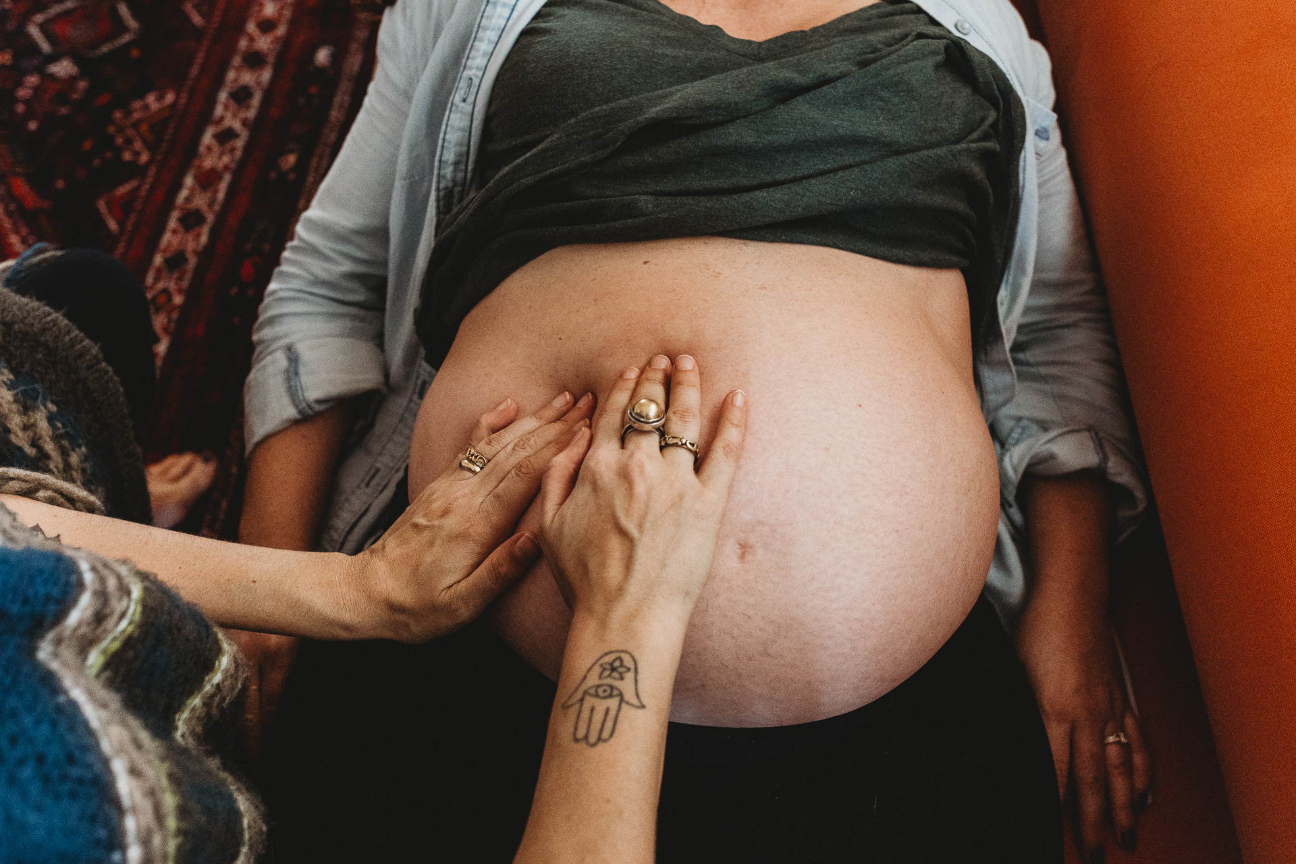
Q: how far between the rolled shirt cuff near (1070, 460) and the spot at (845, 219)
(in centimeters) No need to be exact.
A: Roughly 25cm.
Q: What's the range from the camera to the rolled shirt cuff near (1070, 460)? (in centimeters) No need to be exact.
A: Roughly 64cm.
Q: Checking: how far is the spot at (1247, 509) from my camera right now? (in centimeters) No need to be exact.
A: Roughly 50cm.
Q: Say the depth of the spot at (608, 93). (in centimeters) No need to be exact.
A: Roughly 59cm.
